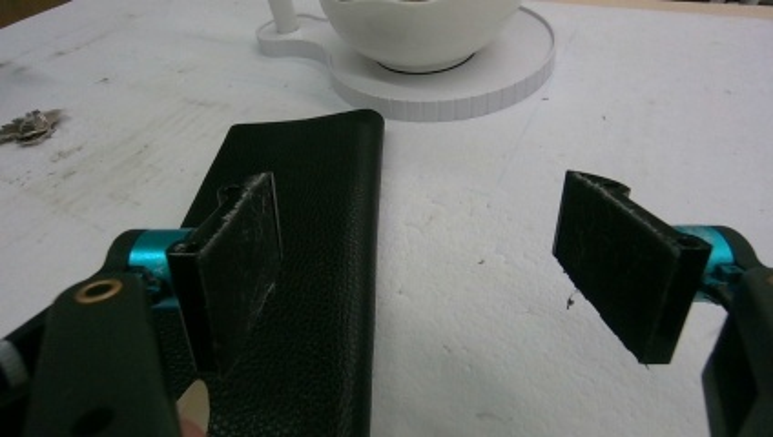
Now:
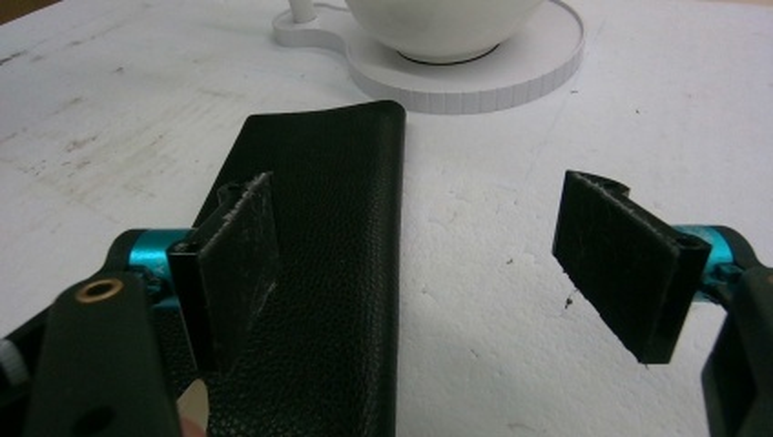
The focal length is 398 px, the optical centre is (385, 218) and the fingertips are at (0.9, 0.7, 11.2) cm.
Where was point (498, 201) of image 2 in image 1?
[472, 204]
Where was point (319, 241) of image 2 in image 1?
[300, 245]
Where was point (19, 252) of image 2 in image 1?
[5, 261]
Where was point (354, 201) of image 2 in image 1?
[333, 206]
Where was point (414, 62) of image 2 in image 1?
[393, 72]
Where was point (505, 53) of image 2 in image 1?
[480, 62]
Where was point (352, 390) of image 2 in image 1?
[329, 385]
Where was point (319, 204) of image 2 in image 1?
[300, 210]
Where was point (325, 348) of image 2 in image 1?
[304, 347]
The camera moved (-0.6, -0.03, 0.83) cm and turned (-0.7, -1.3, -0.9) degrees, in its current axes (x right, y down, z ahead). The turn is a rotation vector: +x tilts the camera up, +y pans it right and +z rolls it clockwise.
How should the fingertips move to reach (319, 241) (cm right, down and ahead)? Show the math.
Match in image 1: (300, 245)
Lens distortion: small, but there's too little parallax to triangulate reliably
Estimated depth ≈ 16.2 cm
Right of the camera = (x − centre x) × depth / focal length = (319 − 385) × 16.2 / 398 = -2.7 cm
Down from the camera = (y − centre y) × depth / focal length = (241 − 218) × 16.2 / 398 = 0.9 cm
From the fingertips = (right, down, depth) − fingertips = (-2.7, 0.9, 16.2) − (0.9, 0.7, 11.2) = (-3.6, 0.2, 5.0) cm
Would closing now pinch that exact spot? no
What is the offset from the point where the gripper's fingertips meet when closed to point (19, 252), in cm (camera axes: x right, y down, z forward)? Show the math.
Match in image 1: (5, 261)
Lens distortion: small
With the camera's turn undone = (5, 261) rotated by (0.7, 1.3, 0.9) degrees = (22, 249)
Shift in x = 22 − 19 = 3 px, too small to triangulate
Estimated depth ≈ 21.0 cm
Right of the camera ≈ -19.6 cm
Down from the camera ≈ 1.8 cm
From the fingertips = (right, down, depth) − fingertips = (-19.6, 1.8, 21.0) − (0.9, 0.7, 11.2) = (-20.5, 1.1, 9.8) cm
Would closing now pinch that exact spot? no
